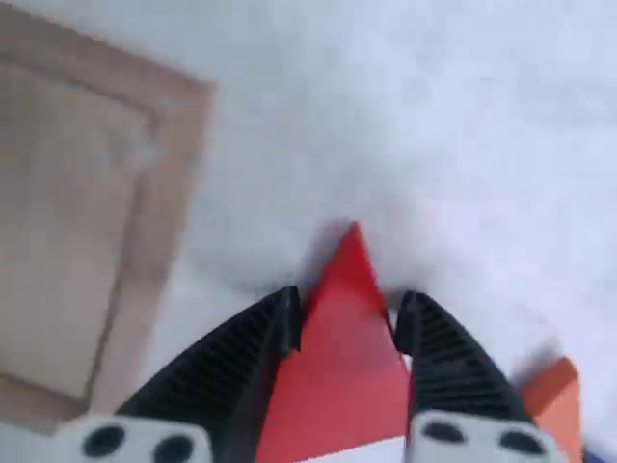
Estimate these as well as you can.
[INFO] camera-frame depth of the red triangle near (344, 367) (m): 0.123
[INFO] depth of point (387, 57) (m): 0.091
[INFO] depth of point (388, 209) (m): 0.107
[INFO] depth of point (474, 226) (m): 0.109
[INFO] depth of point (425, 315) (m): 0.105
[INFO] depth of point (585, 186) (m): 0.104
